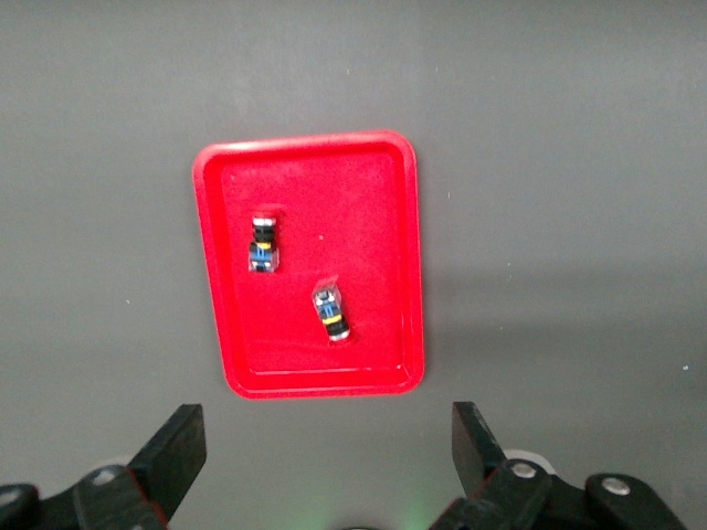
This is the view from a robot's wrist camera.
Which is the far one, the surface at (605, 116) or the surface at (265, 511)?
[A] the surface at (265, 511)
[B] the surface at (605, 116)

[A] the surface at (265, 511)

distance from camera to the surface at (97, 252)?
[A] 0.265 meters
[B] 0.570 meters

[B] 0.570 meters

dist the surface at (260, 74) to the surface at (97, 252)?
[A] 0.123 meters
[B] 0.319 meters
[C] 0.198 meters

[B] 0.319 meters

